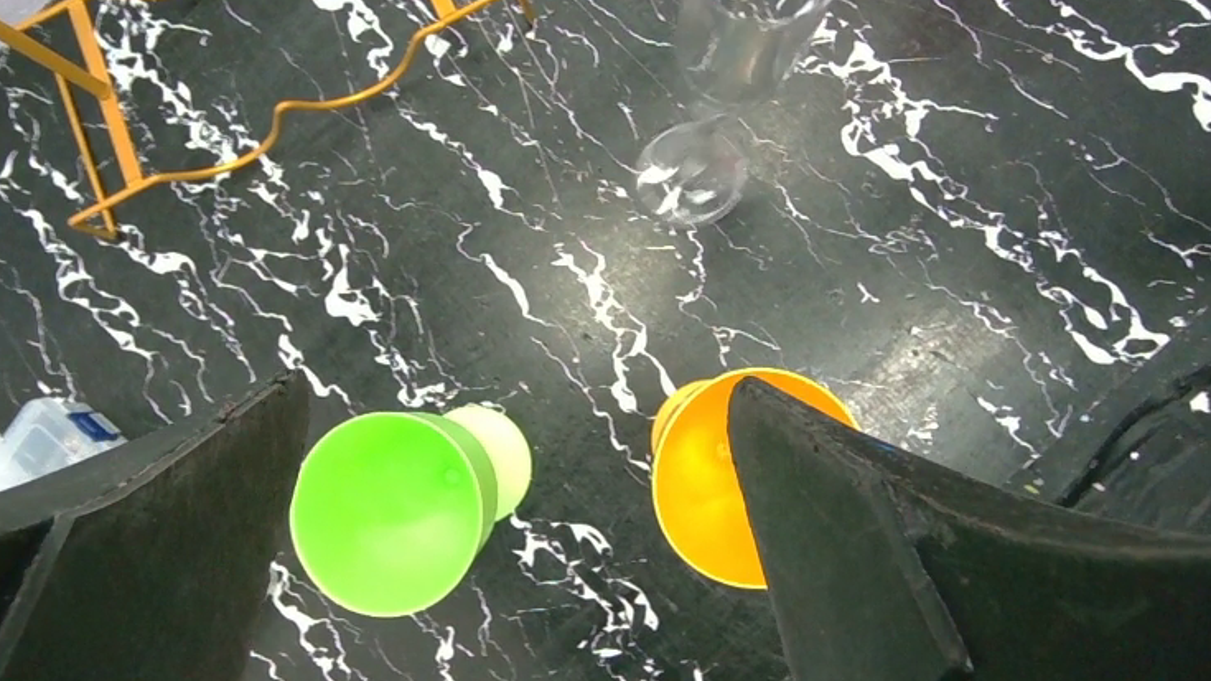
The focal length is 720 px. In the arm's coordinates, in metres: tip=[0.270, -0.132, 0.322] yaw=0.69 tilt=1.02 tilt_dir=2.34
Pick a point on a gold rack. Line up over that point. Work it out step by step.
Gold rack: pixel (51, 63)
Spot straight below the gripper: (581, 396)
Gap right in the picture ≈ -0.317 m
Gap up in the picture ≈ 0.201 m
Picture right, in the arm's axes = (cos(yaw), sin(yaw)) = (cos(0.69), sin(0.69)) = (0.771, 0.637)
Picture up, in the arm's axes = (-sin(yaw), cos(yaw)) = (-0.637, 0.771)
Move = gap right * picture right + gap up * picture up = -0.317 * (0.771, 0.637) + 0.201 * (-0.637, 0.771) = (-0.372, -0.047) m
New position = tip + move = (0.270, -0.132) + (-0.372, -0.047) = (-0.102, -0.179) m
Distance to move = sqrt((-0.372)^2 + (-0.047)^2) = 0.375 m
Already lined up (within 0.02 m)? 0.375 >= 0.02, so no
